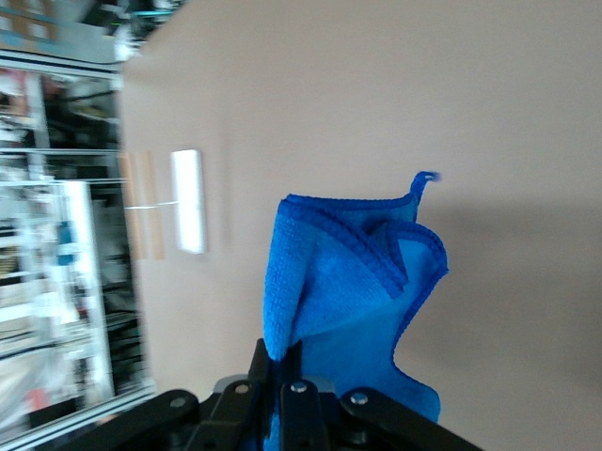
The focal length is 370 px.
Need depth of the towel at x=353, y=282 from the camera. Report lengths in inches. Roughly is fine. It's 6 in away.
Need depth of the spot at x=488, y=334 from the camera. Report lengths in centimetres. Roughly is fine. Somewhere near 36 cm.
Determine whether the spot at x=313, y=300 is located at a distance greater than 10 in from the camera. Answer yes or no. no
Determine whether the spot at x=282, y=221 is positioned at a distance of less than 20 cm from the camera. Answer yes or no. yes
